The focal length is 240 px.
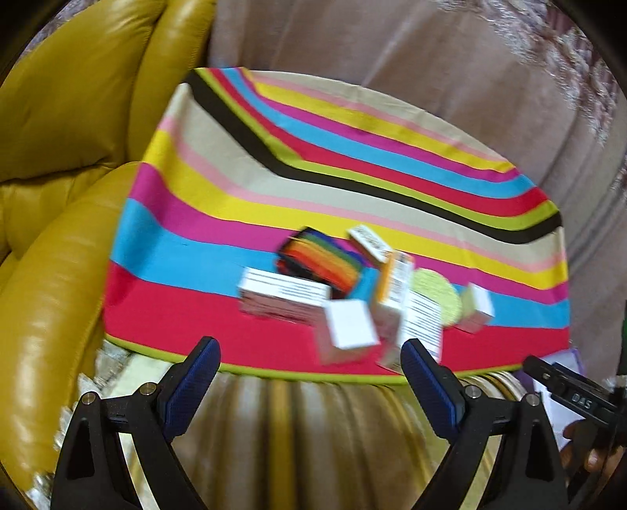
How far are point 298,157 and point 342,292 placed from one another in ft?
1.062

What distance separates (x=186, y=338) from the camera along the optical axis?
183mm

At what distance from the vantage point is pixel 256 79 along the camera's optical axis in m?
0.450

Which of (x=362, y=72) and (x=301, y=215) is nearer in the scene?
(x=301, y=215)

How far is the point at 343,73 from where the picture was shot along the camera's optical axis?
46.0 centimetres

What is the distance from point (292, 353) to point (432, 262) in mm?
241

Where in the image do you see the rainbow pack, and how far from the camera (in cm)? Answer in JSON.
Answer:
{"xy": [319, 257], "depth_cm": 22.9}

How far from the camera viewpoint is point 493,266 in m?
0.363

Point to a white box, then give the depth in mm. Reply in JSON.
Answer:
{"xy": [350, 324], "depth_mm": 174}

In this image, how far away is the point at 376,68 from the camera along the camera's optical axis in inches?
16.98

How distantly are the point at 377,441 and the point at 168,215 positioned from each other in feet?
0.960

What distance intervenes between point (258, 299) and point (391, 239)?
219 millimetres

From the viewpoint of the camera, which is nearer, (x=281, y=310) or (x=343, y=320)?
(x=343, y=320)

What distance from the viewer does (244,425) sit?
4.77 inches

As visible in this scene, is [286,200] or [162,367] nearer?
[162,367]

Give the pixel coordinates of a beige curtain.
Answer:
(431, 59)

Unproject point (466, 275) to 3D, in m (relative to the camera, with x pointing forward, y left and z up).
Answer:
(0.320, -0.245, -0.009)

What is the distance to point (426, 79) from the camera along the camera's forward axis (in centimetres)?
43.1

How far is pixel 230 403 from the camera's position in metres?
0.136

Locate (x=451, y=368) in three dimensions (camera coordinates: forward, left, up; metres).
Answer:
(0.214, -0.154, -0.107)

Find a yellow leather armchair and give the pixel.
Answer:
[59, 196]
